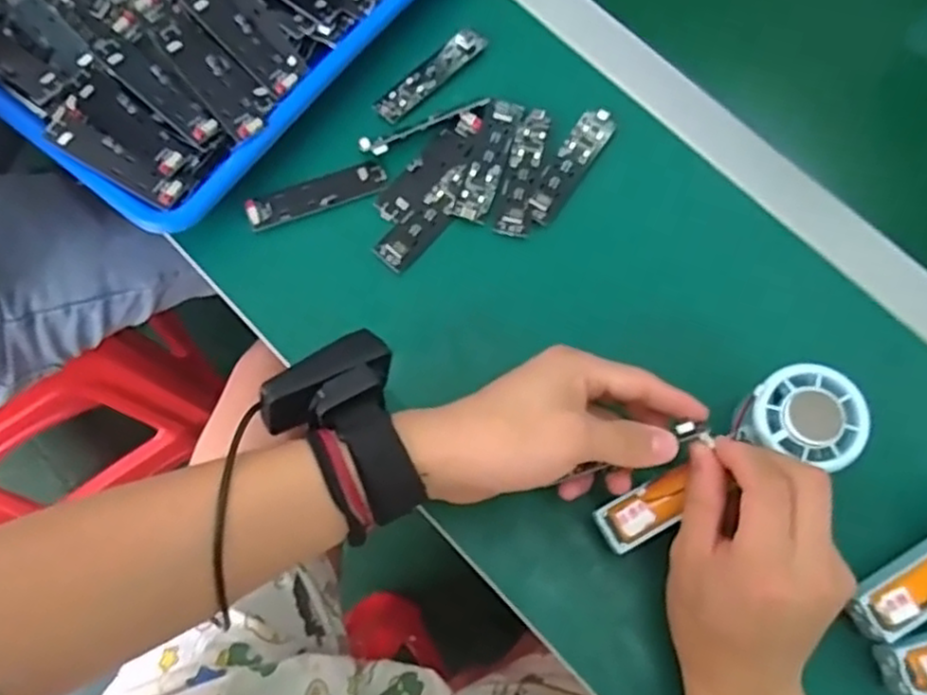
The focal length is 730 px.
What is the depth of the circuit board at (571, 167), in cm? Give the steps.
Edge pixels: (607, 110), (530, 221)
Physical size ≈ 9.0 cm
Size in the image = √((607 − 530)² + (221 − 110)²) = 135 px
Distance from the camera = focal length × physical size / size in the image = 730 × 9.0 / 135 = 48.7 cm
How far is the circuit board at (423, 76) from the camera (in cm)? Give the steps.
Edge pixels: (381, 117), (479, 33)
Physical size ≈ 9.0 cm
Size in the image = √((479 − 381)² + (117 − 33)²) = 129 px
Distance from the camera = focal length × physical size / size in the image = 730 × 9.0 / 129 = 50.9 cm
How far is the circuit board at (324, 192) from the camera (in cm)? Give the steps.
Edge pixels: (247, 218), (386, 173)
Physical size ≈ 9.6 cm
Size in the image = √((386 − 247)² + (218 − 173)²) = 146 px
Distance from the camera = focal length × physical size / size in the image = 730 × 9.6 / 146 = 48.0 cm
